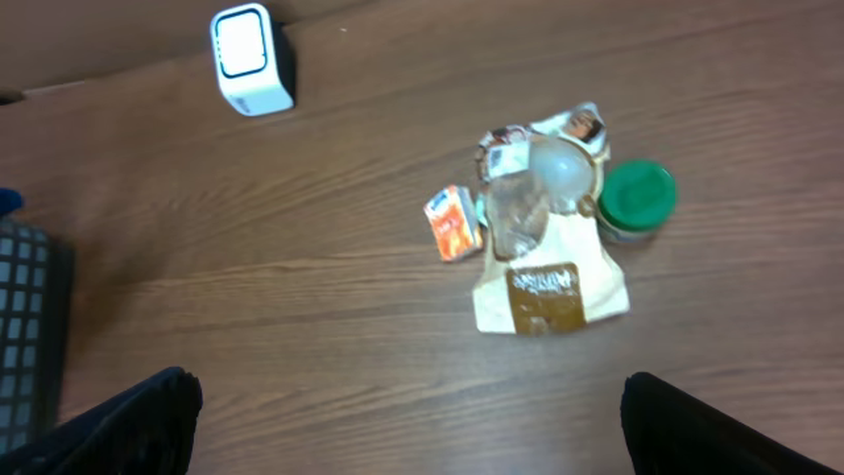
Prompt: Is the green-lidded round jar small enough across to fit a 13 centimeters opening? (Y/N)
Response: Y.

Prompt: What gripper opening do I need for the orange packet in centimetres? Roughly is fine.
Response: 5

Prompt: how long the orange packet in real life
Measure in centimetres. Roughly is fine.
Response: 8

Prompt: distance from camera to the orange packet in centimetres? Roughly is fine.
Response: 48

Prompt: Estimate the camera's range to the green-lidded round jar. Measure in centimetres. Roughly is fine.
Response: 39

